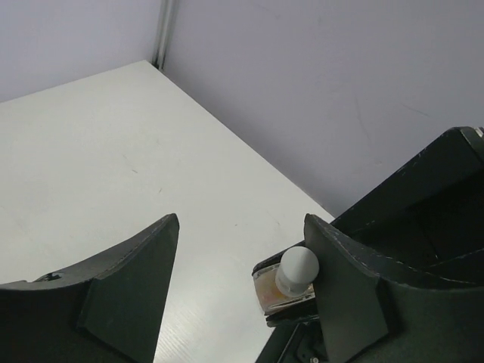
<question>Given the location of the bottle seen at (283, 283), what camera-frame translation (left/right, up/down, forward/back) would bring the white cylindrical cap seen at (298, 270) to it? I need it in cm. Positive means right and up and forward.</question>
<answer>[-0.6, -0.8, 0.7]</answer>
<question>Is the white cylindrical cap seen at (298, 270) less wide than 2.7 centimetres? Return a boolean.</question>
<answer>true</answer>
